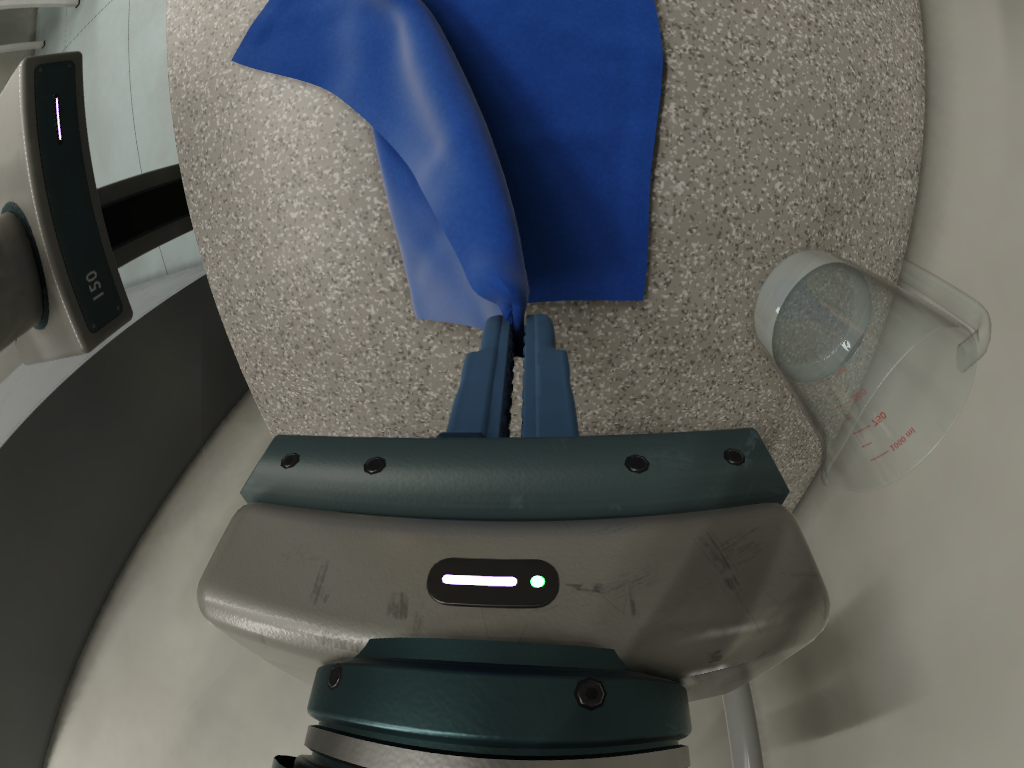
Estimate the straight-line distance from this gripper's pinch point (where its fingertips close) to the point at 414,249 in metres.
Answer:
0.107

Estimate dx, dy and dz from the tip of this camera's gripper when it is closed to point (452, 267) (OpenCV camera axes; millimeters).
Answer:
(-35, -43, 42)

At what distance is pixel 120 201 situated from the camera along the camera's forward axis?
41.0 centimetres

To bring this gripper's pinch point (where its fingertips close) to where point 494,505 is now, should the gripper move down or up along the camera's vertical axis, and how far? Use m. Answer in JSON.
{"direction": "down", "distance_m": 0.040}

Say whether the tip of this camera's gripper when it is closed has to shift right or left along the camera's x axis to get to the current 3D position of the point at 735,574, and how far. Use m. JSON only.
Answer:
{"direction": "right", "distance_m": 0.030}

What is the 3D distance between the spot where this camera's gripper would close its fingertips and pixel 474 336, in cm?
13.3

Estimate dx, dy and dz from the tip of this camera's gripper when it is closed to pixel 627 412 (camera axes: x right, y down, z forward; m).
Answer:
(0.095, 0.044, 0.163)

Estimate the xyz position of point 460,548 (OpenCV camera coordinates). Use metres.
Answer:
(-0.008, 0.025, 0.057)

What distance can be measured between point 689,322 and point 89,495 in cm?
120.1

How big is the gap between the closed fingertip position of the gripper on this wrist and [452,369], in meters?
0.155

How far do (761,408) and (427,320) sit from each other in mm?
303

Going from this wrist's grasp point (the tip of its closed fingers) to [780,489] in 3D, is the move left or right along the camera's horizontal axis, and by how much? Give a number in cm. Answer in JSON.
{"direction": "right", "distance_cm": 4.7}

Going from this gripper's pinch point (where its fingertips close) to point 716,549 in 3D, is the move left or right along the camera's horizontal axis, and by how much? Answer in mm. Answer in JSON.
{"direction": "right", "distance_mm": 29}

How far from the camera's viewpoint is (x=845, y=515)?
1.004ft

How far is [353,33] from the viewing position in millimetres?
158

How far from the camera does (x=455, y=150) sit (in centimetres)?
15.3

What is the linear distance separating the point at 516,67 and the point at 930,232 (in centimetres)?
35.1

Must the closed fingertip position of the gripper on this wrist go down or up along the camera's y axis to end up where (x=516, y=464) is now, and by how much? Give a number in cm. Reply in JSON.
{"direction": "down", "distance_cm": 3.5}

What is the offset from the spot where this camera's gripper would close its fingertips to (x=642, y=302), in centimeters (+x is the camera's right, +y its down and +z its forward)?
(9.0, -3.8, 10.6)

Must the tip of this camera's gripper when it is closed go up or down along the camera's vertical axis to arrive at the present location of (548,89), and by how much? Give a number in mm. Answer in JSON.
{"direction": "up", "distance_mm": 153}
